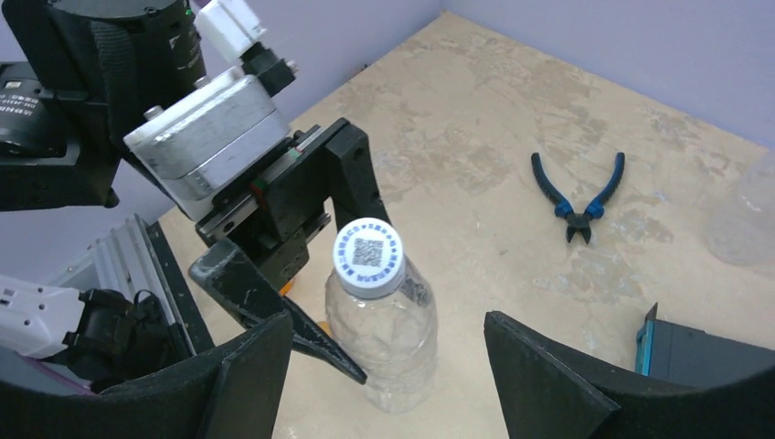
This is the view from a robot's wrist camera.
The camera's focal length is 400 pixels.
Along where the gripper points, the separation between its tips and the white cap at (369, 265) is 23 mm.
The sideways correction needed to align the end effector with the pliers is 231 mm to the right.
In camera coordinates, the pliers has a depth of 487 mm.
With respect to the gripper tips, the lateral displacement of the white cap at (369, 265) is 7 mm to the left.
